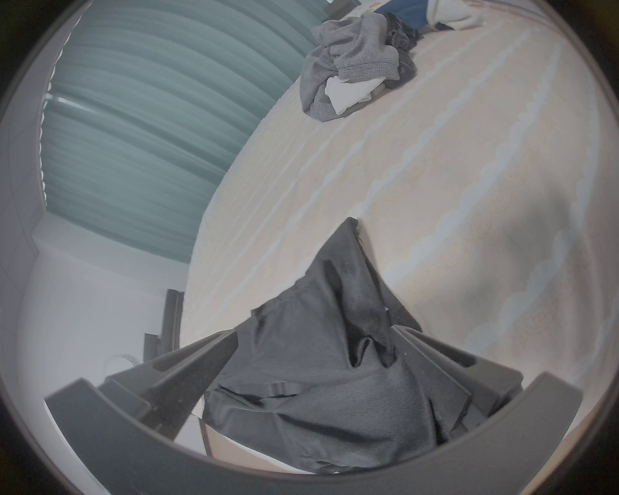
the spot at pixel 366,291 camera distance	122 millimeters.
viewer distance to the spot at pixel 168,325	1600 millimeters.
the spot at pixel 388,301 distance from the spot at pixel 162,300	2624 millimeters.
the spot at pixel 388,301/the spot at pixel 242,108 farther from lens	The spot at pixel 242,108.
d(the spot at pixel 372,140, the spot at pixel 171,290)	2683 millimeters.
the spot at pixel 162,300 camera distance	1701 millimeters.
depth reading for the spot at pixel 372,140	180 millimeters.
